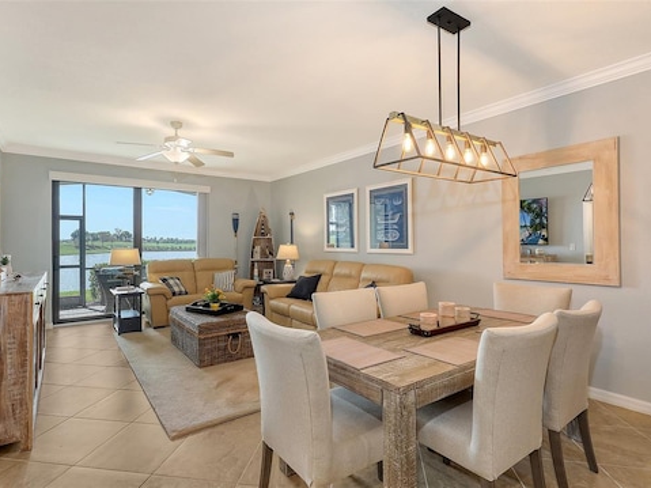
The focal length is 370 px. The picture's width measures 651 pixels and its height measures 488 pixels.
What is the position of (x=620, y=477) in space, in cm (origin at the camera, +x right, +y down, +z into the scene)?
(155, 124, 200)

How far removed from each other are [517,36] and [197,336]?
3.55m

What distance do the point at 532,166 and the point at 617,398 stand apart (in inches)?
76.1

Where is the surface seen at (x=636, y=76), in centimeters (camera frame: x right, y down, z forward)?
(225, -121, 275)

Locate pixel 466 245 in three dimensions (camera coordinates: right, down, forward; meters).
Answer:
(1.44, 0.02, 3.82)

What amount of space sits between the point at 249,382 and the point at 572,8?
3.42 m

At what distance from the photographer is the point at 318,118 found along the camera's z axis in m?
3.84

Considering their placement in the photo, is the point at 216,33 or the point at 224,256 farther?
the point at 224,256

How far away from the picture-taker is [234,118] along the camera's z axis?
12.4ft

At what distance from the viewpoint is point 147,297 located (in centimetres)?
513

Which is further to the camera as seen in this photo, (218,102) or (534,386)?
(218,102)

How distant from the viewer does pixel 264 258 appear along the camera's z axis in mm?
6602

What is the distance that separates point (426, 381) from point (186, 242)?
5.80 meters

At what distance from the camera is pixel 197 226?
653 cm

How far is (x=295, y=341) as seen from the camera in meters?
1.36

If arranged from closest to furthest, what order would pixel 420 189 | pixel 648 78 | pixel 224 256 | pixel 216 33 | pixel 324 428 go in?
1. pixel 324 428
2. pixel 216 33
3. pixel 648 78
4. pixel 420 189
5. pixel 224 256

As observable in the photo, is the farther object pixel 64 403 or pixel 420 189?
pixel 420 189

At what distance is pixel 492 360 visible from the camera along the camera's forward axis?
4.56 ft

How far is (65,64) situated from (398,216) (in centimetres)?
357

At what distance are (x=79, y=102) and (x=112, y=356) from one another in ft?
8.54

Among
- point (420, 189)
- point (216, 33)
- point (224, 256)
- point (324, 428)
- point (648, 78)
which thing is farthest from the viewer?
point (224, 256)

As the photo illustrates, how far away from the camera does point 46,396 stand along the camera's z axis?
2.89m

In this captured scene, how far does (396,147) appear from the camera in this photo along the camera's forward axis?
4.60 m
